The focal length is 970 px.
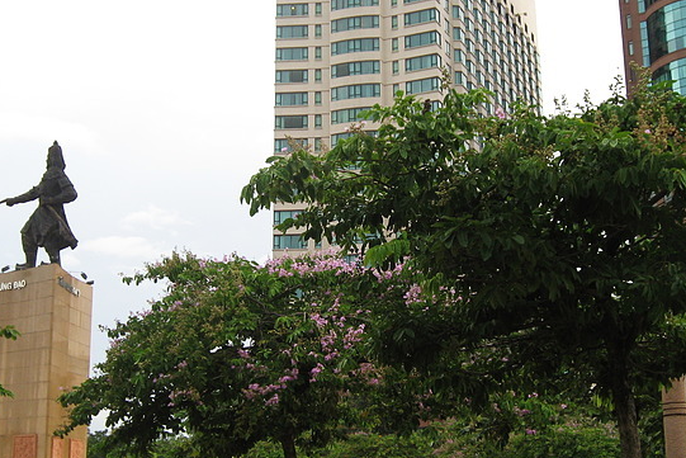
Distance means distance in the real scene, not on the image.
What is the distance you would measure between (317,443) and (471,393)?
10.2 meters

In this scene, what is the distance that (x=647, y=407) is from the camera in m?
21.5

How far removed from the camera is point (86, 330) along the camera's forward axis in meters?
40.3

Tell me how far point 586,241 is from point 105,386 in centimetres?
1461

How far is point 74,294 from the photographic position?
39490 mm

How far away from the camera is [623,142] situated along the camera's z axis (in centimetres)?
1017

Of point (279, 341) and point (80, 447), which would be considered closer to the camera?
point (279, 341)

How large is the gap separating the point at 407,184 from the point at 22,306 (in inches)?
1176

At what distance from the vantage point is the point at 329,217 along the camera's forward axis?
12.8 metres

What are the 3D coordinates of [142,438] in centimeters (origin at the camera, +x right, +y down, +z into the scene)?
(-489, 510, 2343)

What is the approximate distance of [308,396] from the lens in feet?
67.7

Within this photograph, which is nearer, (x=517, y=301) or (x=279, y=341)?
(x=517, y=301)

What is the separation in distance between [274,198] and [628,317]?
15.3 feet

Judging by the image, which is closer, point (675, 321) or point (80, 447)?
point (675, 321)

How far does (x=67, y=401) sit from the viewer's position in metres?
24.6

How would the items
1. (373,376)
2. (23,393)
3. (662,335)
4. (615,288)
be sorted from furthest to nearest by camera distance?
(23,393), (373,376), (662,335), (615,288)

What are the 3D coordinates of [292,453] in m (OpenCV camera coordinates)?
(-1.16, 5.12, 21.87)

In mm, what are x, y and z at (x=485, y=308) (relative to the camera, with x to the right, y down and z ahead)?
(1691, 951, 11446)

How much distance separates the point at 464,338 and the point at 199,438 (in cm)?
1230

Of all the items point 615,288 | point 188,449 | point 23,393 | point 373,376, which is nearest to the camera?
point 615,288

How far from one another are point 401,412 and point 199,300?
5.07 m

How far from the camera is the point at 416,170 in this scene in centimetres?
1196

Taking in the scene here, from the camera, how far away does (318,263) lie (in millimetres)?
22353
